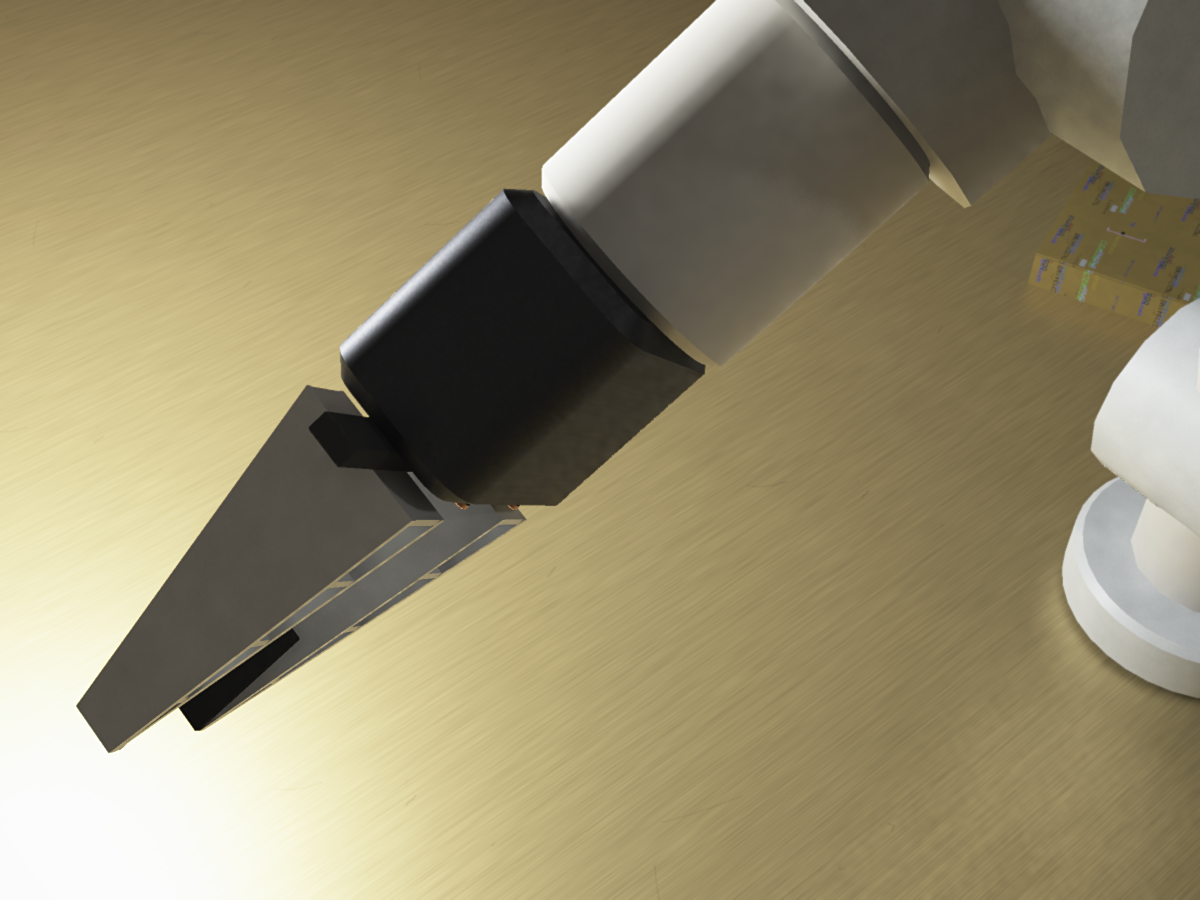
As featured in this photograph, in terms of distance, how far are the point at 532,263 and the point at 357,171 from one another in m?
0.835

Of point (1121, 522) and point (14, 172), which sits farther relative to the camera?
point (14, 172)

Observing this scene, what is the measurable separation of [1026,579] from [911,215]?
1.089 ft

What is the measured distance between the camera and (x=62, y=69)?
1226mm

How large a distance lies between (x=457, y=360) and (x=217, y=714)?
0.138m

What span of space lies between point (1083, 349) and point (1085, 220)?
10.7 cm

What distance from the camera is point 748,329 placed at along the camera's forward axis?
0.354 metres

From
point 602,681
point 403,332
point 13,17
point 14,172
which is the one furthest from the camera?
point 13,17

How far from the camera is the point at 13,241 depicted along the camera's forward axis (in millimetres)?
1075

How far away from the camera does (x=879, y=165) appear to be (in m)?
0.335

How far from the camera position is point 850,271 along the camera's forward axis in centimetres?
106.4

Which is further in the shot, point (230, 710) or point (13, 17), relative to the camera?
point (13, 17)

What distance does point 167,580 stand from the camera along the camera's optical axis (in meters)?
0.368

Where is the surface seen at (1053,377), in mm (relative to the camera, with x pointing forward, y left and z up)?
(992, -285, 45)

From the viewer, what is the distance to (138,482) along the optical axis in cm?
91.9

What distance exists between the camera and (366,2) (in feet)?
4.274

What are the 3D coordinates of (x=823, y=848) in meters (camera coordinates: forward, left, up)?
(0.756, -0.107, -0.191)

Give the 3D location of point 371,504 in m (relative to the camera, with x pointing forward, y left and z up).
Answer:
(0.345, 0.050, -0.012)

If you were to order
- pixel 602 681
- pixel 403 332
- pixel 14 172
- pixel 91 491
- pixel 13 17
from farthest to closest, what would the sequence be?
pixel 13 17 → pixel 14 172 → pixel 91 491 → pixel 602 681 → pixel 403 332

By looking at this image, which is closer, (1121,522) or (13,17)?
(1121,522)

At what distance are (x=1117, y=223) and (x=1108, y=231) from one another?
12 mm

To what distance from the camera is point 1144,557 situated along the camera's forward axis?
829 mm

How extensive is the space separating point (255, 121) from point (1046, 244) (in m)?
0.579
